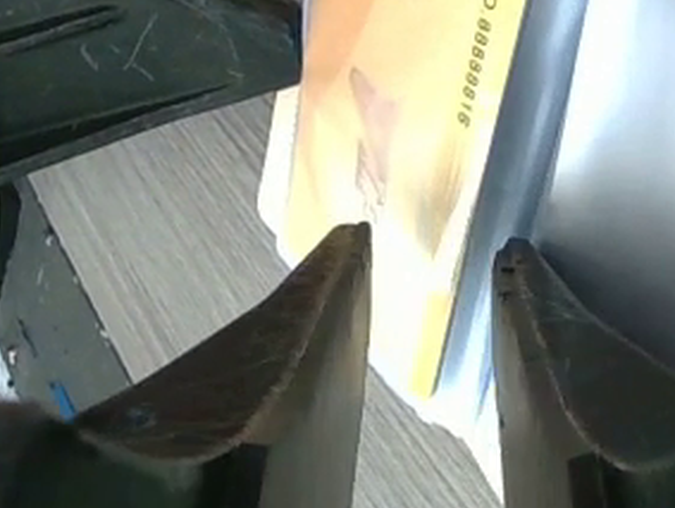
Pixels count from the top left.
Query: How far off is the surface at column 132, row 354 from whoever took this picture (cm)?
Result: About 32.5 cm
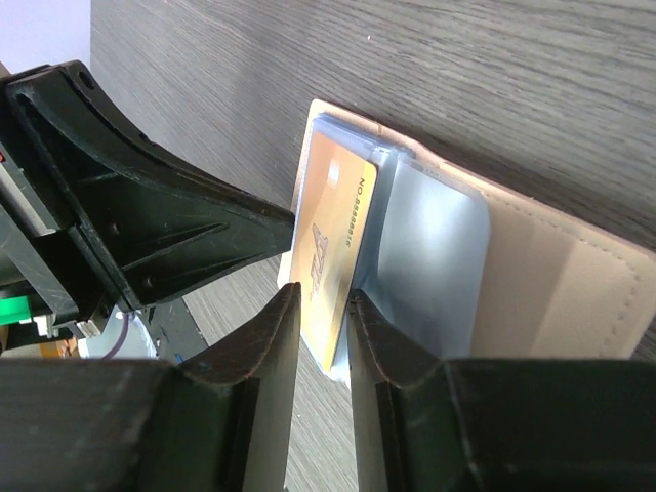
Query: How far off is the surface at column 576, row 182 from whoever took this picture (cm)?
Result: About 10.8 cm
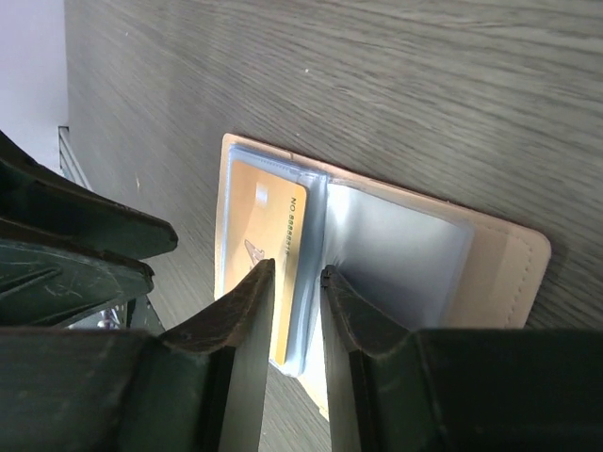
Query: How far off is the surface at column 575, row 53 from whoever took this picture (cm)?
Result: About 8.3 cm
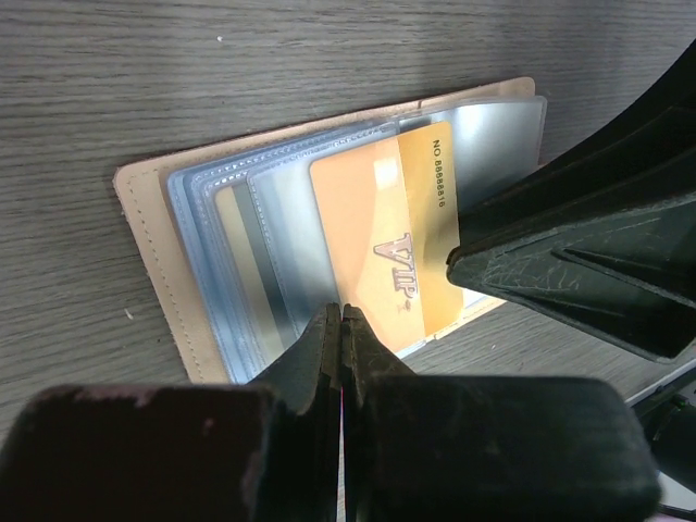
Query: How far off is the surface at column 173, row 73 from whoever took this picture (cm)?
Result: About 11.6 cm
